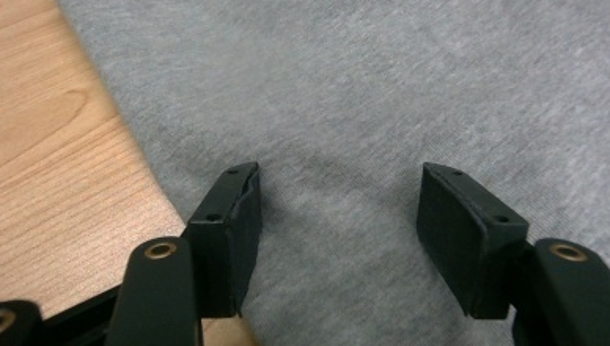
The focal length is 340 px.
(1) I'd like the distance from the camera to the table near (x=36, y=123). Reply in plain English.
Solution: The depth of the table near (x=36, y=123) is 123 mm.
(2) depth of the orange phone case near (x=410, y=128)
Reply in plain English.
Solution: This image doesn't seem to have an orange phone case in it.
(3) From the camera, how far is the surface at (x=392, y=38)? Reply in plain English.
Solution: From the look of it, the surface at (x=392, y=38) is 131 mm from the camera.
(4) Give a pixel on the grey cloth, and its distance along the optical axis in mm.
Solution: (x=367, y=76), 121 mm
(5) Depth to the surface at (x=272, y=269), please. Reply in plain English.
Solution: Seen from the camera, the surface at (x=272, y=269) lies at a depth of 89 mm.
